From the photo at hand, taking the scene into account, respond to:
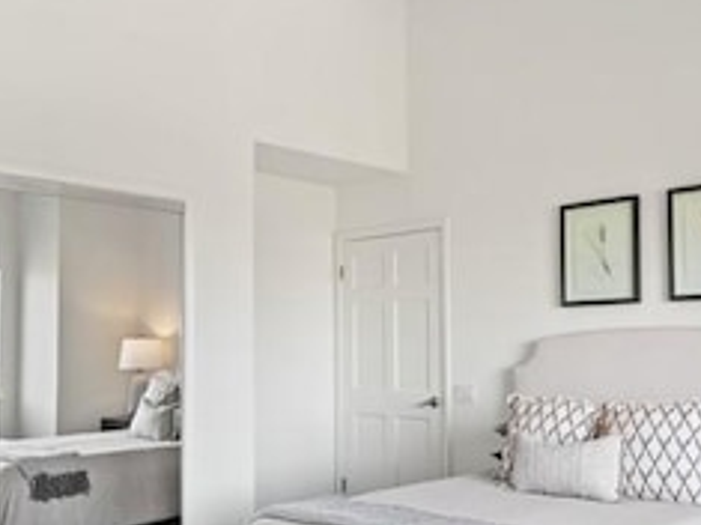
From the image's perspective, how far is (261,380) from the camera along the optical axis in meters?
5.57

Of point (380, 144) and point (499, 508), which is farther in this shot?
point (380, 144)

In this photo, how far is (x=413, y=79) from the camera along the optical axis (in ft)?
18.6

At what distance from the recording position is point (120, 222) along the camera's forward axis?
445 centimetres

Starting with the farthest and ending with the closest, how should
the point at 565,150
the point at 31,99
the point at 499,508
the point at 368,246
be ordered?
the point at 368,246, the point at 565,150, the point at 31,99, the point at 499,508

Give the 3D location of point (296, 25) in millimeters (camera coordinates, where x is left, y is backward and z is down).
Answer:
(286, -5142, -1310)

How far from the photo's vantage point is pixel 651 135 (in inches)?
178

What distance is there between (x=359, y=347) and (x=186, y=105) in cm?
200

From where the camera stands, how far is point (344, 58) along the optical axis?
5.38 m

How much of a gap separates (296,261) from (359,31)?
4.86 feet

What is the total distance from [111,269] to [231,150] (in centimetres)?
92

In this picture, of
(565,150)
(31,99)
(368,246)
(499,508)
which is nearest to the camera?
(499,508)

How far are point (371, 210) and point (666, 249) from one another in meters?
2.06

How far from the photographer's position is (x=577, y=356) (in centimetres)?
459

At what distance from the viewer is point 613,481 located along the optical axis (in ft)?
11.8

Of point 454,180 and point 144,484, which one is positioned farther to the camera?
point 454,180

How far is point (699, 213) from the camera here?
169 inches

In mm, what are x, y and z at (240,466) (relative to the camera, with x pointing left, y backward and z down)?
(588, -4708, 1115)

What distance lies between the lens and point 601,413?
4.03 metres

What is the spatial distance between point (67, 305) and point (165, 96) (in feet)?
3.77

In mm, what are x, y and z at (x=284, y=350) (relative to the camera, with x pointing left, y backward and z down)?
(413, -5703, 585)

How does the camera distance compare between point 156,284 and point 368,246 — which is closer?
point 156,284

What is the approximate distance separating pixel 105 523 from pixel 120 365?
0.78 metres
